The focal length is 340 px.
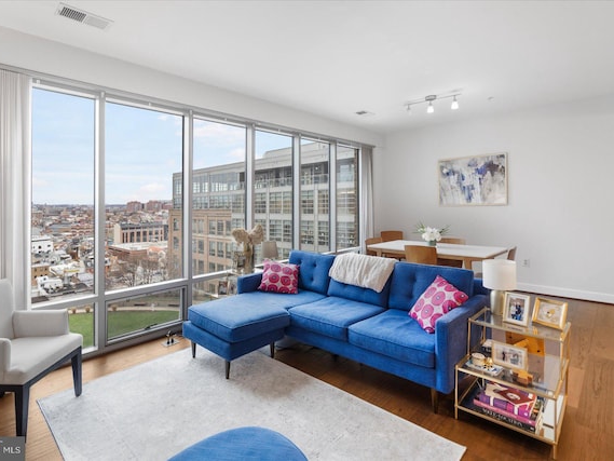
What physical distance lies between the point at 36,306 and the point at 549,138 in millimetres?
6699

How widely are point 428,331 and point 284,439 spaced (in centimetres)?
141

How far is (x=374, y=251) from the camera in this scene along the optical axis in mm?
5190

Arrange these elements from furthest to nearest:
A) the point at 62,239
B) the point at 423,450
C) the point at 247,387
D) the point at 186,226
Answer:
the point at 186,226 → the point at 62,239 → the point at 247,387 → the point at 423,450

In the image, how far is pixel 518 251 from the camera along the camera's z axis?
5.57m

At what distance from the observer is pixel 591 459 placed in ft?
6.24

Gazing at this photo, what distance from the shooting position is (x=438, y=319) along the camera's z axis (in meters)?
2.33

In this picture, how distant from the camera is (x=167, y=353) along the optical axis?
322 centimetres

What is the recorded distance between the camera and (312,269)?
3.72 metres

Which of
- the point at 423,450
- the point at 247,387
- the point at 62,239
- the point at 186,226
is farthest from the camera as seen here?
the point at 186,226

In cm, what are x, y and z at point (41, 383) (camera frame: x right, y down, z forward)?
(-209, 121, 262)

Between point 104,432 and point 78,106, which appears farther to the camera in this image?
point 78,106

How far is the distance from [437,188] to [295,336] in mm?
4478

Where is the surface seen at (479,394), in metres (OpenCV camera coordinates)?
(1.11, 1.06, 2.24)

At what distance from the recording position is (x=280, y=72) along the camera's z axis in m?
3.68

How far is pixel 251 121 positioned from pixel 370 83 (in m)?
1.56

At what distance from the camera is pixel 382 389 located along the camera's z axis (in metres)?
2.62

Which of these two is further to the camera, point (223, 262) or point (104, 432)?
point (223, 262)

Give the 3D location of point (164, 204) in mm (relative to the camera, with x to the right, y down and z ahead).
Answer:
(-1601, -290, 3784)

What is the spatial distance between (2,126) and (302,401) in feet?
10.2

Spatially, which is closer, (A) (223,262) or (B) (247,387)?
(B) (247,387)

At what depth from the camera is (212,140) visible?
13.8 feet

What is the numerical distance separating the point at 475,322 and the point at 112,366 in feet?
9.73
